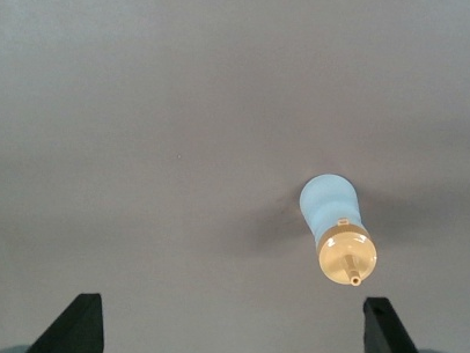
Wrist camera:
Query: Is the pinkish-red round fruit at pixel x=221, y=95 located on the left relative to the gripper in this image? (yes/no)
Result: I don't see a pinkish-red round fruit.
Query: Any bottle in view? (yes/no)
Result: Yes.
